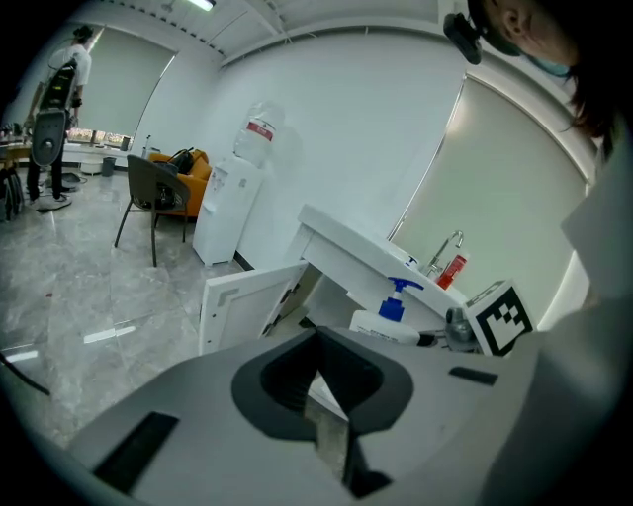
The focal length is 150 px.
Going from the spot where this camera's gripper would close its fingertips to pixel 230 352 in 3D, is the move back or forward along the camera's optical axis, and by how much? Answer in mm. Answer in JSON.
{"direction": "back", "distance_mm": 45}

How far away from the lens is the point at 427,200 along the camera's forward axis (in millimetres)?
797

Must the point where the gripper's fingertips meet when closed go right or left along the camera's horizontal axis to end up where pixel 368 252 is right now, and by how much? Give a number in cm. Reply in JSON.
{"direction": "right", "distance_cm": 11.2}

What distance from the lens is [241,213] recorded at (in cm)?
108.9

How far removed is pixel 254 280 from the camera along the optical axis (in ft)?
0.89

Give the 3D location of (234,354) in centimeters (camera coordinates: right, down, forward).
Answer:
(-4.2, 5.2, 6.4)

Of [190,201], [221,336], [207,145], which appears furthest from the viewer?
[207,145]

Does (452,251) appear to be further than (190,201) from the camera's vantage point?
No

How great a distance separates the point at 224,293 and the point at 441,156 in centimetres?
132.2

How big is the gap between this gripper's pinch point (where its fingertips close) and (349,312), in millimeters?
886

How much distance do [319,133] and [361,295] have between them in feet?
3.56

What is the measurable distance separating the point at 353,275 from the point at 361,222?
54.7 centimetres

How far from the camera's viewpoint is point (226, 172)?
85.1cm

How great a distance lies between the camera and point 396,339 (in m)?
0.15

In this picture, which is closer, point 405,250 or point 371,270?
point 371,270

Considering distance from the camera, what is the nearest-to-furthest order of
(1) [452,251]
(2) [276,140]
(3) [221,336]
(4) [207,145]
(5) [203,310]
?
(5) [203,310]
(3) [221,336]
(1) [452,251]
(2) [276,140]
(4) [207,145]

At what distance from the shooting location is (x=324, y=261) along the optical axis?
411 millimetres

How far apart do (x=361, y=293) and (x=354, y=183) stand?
70.8 centimetres

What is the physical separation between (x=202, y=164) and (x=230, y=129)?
0.52 m

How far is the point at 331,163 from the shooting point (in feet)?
2.86

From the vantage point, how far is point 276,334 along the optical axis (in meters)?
0.65

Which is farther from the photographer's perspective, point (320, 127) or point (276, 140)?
point (276, 140)

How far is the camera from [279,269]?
32.4 centimetres

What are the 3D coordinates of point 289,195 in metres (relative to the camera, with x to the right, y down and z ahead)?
(-0.192, -0.427, 1.012)

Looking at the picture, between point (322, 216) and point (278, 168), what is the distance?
928 millimetres

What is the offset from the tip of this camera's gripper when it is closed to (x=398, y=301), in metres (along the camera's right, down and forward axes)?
(0.098, 0.007, 0.064)

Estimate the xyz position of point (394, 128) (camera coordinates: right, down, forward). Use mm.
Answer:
(480, -778, 696)
